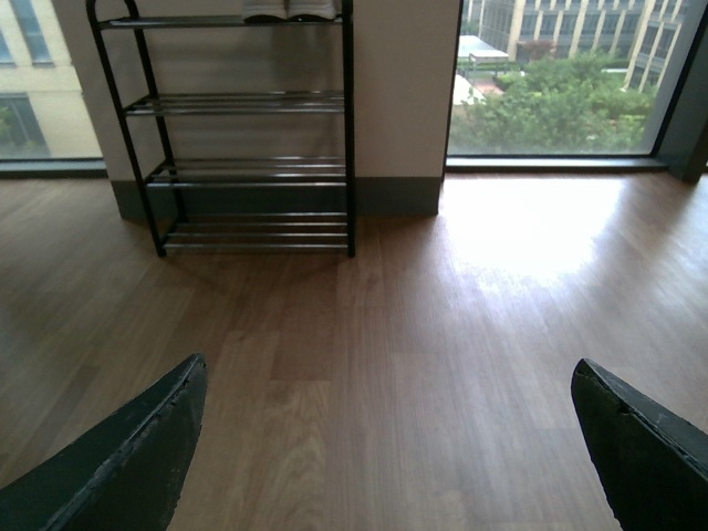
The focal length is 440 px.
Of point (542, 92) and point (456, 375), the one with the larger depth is point (542, 92).
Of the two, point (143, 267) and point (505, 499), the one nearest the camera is point (505, 499).
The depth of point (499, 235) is 115.7cm.
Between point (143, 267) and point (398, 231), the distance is 64.6cm.
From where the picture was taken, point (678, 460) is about 7.0cm away.
